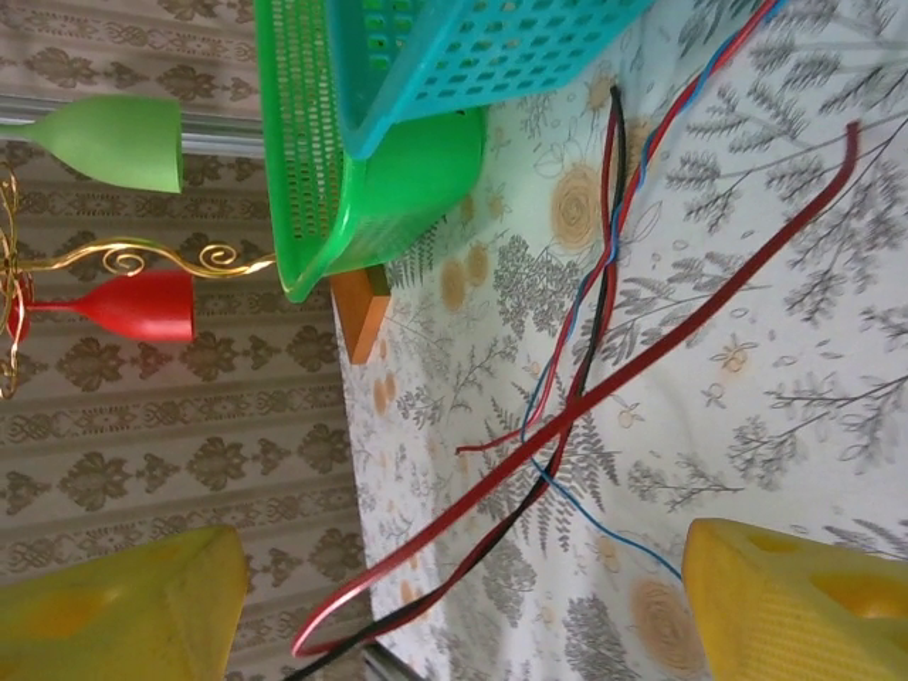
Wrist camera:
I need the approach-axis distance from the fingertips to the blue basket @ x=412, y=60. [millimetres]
Something like 127 millimetres.
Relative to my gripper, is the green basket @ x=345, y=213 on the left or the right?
I'm going with left.
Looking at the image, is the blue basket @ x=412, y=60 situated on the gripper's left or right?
Left, that's it.
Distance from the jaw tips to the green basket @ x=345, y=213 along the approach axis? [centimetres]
Close to 22.6 centimetres.
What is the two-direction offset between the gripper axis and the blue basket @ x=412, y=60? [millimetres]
Move the gripper 15 millimetres left and 78 millimetres up.
